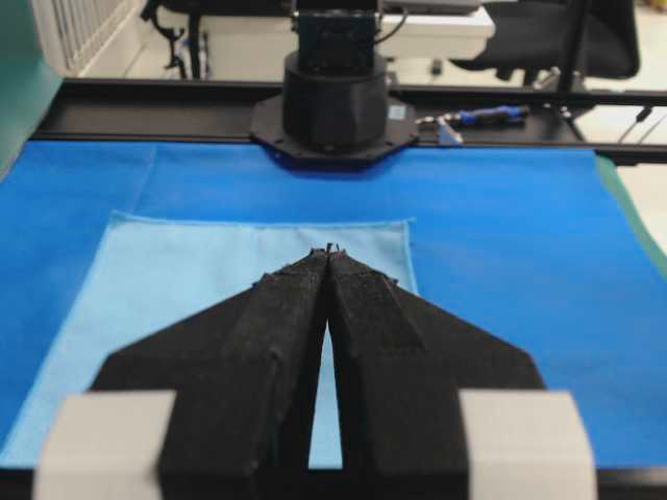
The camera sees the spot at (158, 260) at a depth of 534 millimeters.
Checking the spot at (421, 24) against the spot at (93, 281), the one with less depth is the spot at (93, 281).
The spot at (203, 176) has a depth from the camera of 651 millimeters.
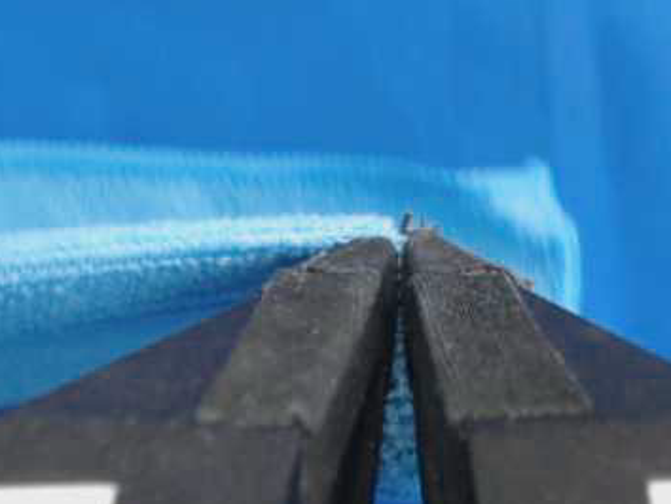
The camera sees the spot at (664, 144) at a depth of 229 millimeters.
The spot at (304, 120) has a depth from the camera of 237 millimeters.
